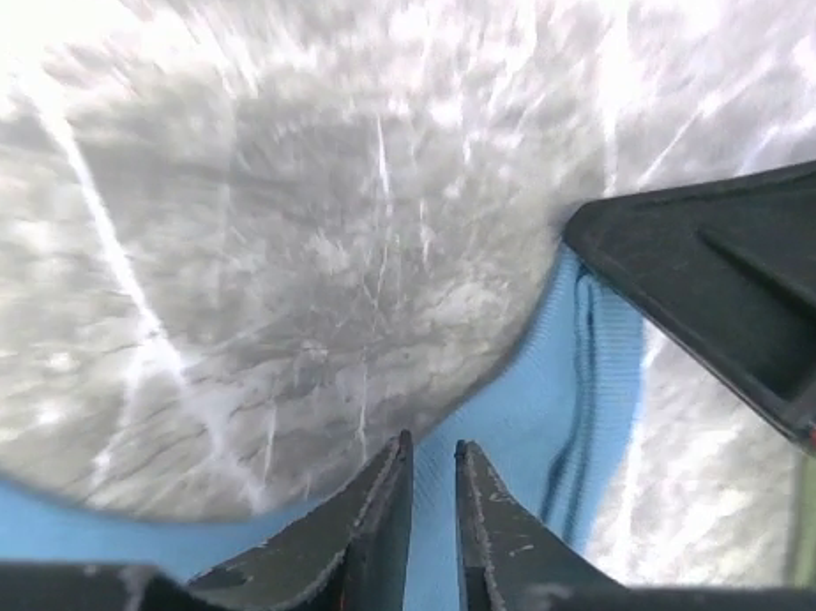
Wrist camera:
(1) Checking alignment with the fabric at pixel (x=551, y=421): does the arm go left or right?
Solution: Right
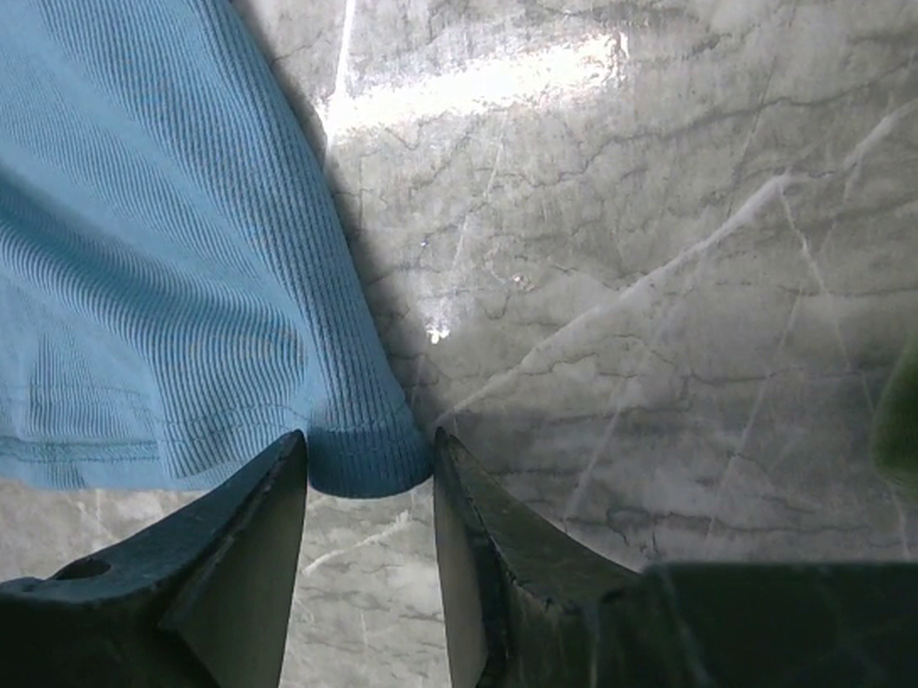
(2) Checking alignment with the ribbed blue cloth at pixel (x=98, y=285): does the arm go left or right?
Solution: Left
